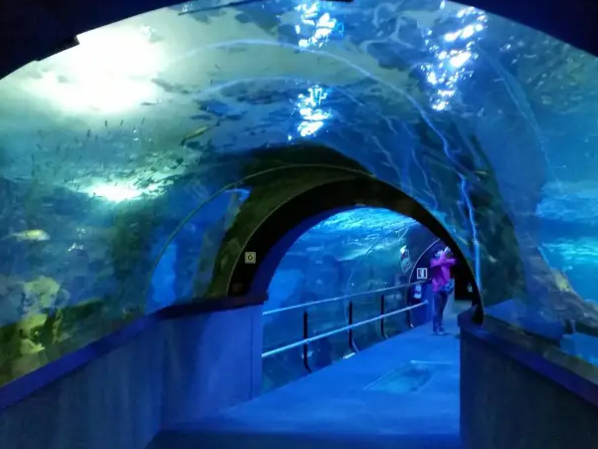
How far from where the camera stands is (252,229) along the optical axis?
8418 millimetres

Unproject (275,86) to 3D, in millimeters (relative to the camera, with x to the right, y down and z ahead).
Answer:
(-167, -981, 4747)

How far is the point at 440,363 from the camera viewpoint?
1071cm

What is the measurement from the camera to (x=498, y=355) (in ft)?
13.9

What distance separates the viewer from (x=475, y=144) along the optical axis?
4.68 m

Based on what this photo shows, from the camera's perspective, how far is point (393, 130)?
551cm

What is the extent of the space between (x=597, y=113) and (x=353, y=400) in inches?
198

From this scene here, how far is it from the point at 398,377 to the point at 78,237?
17.8 feet

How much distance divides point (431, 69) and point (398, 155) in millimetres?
2227

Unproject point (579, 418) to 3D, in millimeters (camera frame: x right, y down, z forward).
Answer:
(1179, 816, 2716)

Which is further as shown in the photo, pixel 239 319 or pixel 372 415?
pixel 239 319

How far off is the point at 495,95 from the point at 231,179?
3.93m

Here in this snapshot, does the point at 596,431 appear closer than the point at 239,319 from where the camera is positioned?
Yes

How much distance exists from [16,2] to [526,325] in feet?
13.9

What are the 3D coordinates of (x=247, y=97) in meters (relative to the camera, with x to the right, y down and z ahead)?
(-0.38, -0.94, 4.95)

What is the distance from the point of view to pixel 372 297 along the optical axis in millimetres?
20387

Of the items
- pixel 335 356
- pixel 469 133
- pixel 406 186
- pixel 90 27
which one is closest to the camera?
pixel 90 27

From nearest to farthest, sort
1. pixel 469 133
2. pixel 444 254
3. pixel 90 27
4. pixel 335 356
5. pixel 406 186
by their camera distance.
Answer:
1. pixel 90 27
2. pixel 469 133
3. pixel 406 186
4. pixel 444 254
5. pixel 335 356

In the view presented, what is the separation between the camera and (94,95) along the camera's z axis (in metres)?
4.03

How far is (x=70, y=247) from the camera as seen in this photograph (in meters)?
5.71

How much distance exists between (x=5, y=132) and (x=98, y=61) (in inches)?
32.3

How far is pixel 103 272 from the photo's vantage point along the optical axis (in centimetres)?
655

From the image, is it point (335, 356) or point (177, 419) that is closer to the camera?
point (177, 419)
